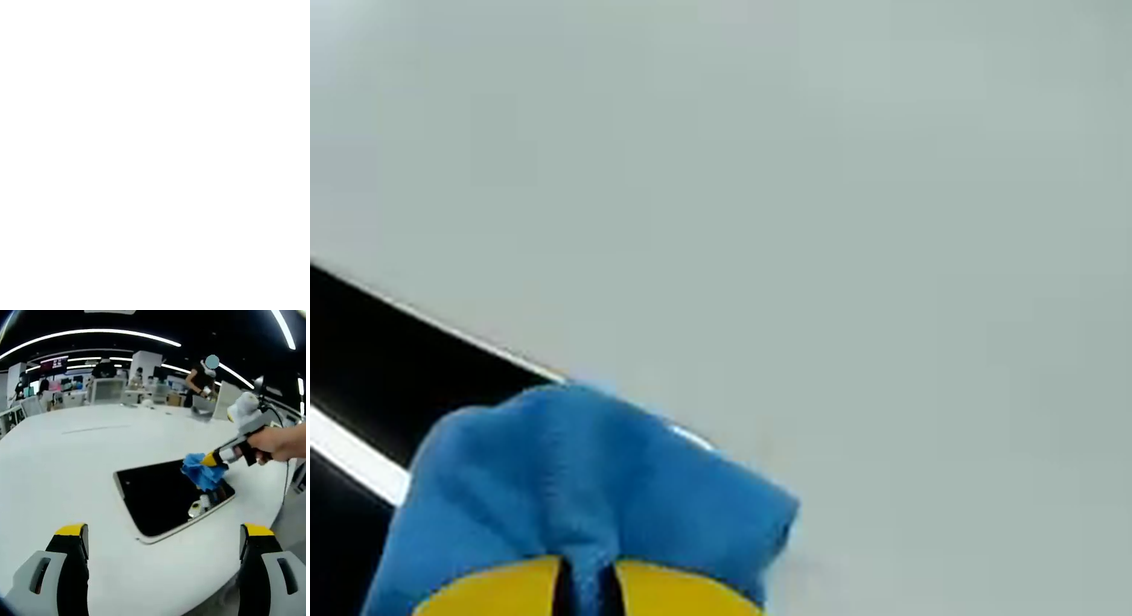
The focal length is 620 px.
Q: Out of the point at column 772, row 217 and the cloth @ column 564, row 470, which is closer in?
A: the cloth @ column 564, row 470
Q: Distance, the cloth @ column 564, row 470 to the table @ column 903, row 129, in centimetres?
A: 21.0 cm
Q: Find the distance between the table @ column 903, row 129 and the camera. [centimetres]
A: 25.8 cm
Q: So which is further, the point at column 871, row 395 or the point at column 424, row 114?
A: the point at column 424, row 114
